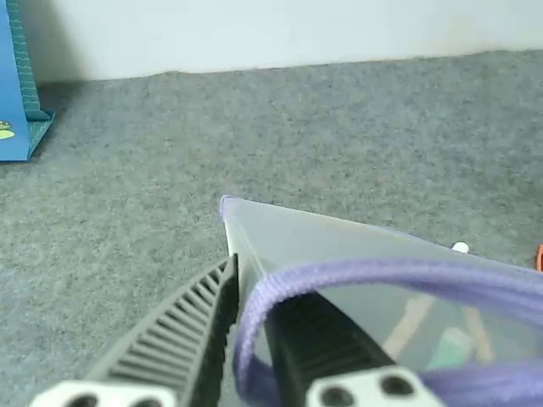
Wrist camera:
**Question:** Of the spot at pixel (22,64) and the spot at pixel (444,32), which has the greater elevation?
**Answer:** the spot at pixel (22,64)

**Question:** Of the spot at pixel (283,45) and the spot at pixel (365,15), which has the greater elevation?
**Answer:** the spot at pixel (365,15)

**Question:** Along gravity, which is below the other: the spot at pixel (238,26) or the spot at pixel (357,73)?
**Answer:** the spot at pixel (357,73)

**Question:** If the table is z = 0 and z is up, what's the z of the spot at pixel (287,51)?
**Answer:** around 18 mm

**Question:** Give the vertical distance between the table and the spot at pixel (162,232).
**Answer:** around 0 mm

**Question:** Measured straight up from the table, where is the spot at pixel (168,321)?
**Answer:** around 188 mm

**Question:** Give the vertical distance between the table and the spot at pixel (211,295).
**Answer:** around 181 mm

